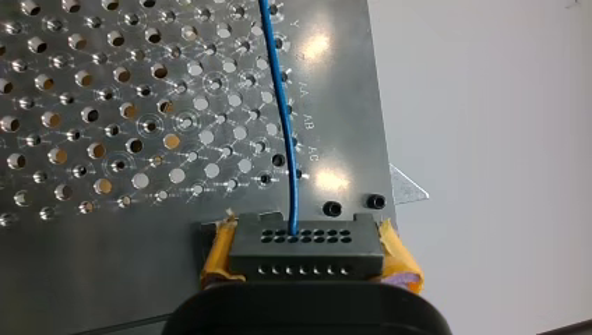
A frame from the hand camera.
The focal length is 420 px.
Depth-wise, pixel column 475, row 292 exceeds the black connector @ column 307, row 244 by 20.4 centimetres.
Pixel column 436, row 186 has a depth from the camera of 30.0 centimetres.
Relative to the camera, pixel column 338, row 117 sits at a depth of 26.4 centimetres.
